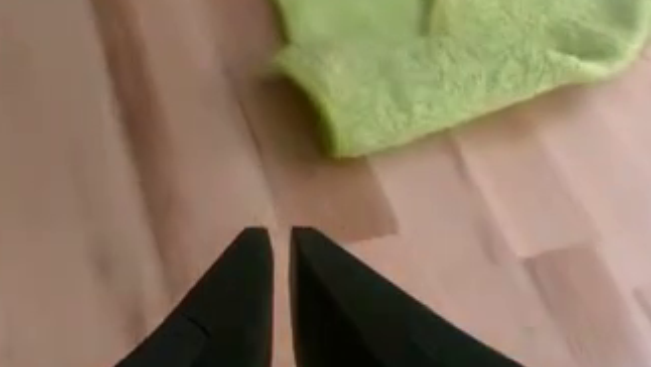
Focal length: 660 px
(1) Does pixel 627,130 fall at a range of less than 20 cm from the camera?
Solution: No
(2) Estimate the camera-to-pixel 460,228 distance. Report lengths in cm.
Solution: 25.4 cm
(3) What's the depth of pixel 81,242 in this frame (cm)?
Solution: 18.9 cm
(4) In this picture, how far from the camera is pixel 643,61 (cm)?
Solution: 36.6 cm
